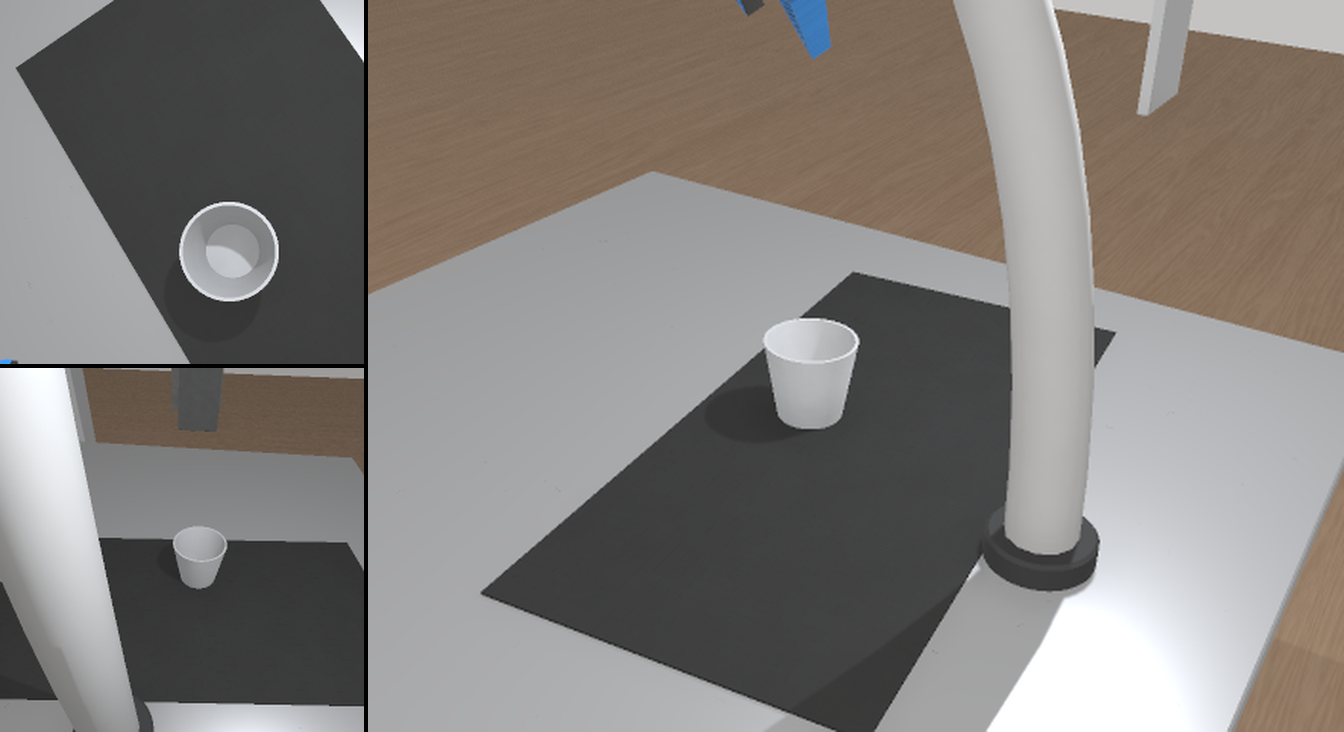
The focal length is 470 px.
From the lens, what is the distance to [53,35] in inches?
21.39

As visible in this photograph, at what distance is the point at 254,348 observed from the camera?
456mm

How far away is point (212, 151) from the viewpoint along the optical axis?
49.3 cm

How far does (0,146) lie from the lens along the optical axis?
534 millimetres
